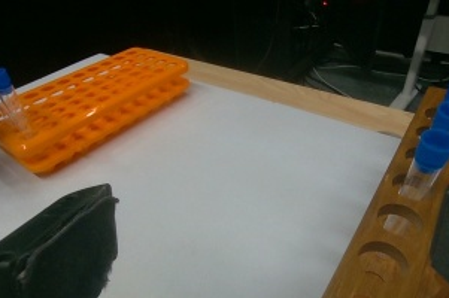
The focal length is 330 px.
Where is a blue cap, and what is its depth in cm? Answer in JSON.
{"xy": [439, 143], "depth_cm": 15.9}
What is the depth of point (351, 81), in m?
1.810
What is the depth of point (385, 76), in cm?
182.6
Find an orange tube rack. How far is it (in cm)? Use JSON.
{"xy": [82, 108], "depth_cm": 37.5}
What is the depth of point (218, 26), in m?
1.495
